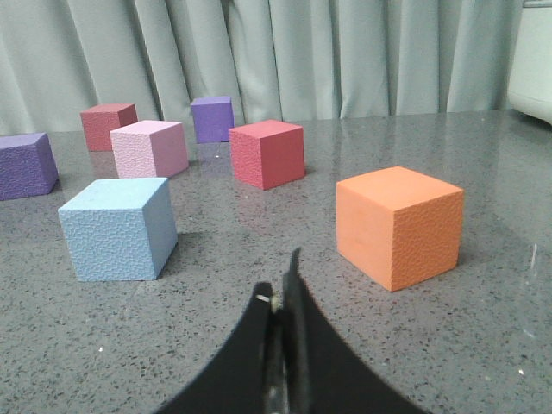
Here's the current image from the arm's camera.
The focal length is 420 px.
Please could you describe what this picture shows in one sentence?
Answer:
Several coloured cubes sit on a speckled grey surface in front of a pale curtain, with dark, blurry gripper tips in the foreground and part of a white rounded object at the right edge.
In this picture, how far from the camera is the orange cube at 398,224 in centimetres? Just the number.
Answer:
26.1
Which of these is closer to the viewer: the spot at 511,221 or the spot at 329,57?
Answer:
spot at 511,221
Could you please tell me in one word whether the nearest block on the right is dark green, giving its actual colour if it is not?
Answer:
Orange
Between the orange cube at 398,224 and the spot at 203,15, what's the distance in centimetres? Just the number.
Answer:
57.1
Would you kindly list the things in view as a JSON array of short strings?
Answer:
["orange cube", "light blue cube", "pink cube", "bright red cube", "dark red cube", "purple cube at the left edge", "purple cube at the back", "speckled grey surface", "pale grey curtain", "white rounded object at the right edge", "dark gripper tips"]
